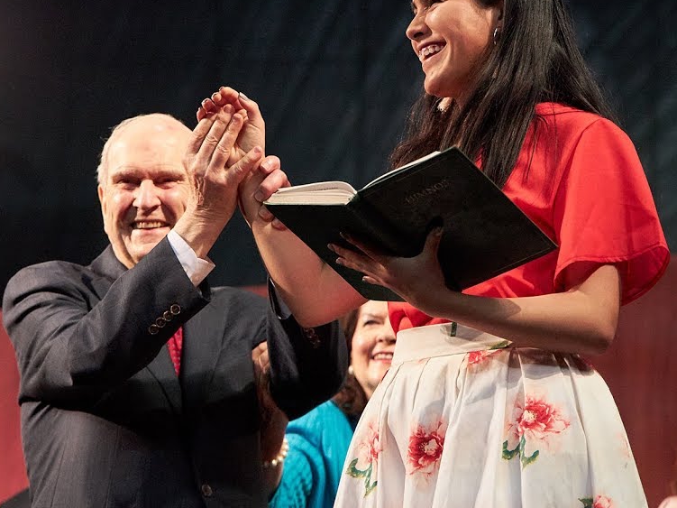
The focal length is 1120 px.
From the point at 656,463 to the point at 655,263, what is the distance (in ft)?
7.95

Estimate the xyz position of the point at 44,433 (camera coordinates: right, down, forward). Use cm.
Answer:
(-52, 32, 196)

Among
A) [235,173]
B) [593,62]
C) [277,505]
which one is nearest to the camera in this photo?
[235,173]

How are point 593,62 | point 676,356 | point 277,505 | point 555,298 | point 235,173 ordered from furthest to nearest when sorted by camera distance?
point 593,62, point 676,356, point 277,505, point 235,173, point 555,298

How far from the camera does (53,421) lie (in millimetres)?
1956

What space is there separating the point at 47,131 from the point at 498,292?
22.2ft

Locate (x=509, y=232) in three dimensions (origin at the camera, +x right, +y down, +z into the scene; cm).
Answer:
(19, -2, 128)

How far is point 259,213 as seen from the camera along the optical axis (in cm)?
183

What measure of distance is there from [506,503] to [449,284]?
0.27 meters

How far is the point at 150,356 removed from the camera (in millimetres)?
1797

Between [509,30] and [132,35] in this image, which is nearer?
[509,30]

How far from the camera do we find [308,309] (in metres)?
1.83

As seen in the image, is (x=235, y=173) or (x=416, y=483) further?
(x=235, y=173)

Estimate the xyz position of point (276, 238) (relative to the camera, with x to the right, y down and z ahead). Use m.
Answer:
(-0.10, -0.02, 1.78)

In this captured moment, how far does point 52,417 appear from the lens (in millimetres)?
1964

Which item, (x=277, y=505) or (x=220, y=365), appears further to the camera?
(x=277, y=505)

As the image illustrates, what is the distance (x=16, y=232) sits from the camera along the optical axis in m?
7.80

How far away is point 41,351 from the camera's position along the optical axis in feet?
6.22

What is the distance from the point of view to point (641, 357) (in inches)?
146

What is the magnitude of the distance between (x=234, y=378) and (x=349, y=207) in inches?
32.0

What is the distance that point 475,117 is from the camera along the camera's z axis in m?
1.49

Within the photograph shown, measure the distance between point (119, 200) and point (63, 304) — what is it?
238 mm

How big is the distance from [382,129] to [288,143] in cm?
62
